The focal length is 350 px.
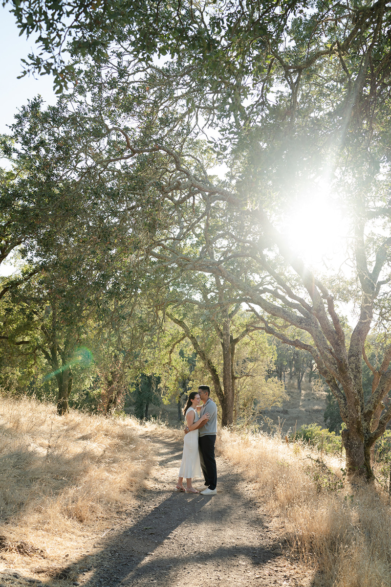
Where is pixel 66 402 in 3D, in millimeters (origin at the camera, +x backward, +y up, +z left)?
(-17250, -5398, 6364)

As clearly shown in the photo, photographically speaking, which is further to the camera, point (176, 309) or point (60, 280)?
point (176, 309)

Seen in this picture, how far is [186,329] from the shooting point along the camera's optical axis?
17.0 metres

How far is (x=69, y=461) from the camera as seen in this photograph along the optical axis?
6477 mm

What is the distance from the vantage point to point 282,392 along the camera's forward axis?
3250 cm

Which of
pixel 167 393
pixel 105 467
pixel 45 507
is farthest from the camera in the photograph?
pixel 167 393

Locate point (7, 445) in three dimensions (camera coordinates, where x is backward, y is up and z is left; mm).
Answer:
(-6359, -2765, 3424)

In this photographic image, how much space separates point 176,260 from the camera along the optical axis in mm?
7914

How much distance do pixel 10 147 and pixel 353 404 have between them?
10.2m

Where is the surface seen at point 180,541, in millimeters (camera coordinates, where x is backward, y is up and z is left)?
(-4461, -3170, 197)

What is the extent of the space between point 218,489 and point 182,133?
7.72m

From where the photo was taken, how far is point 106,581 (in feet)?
10.9

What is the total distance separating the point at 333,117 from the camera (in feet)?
19.0

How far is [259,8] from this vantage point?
4375mm

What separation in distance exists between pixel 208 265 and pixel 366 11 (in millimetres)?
4866

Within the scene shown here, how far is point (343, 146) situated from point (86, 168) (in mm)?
4788

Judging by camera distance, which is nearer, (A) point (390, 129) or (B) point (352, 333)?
(A) point (390, 129)

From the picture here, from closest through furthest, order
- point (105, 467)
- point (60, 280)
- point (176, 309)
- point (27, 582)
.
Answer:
point (27, 582) → point (60, 280) → point (105, 467) → point (176, 309)

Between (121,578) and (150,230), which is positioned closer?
(121,578)

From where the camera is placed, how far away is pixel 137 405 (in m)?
50.0

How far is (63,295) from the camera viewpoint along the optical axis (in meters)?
5.50

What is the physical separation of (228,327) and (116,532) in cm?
1159

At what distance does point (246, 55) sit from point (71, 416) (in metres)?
12.3
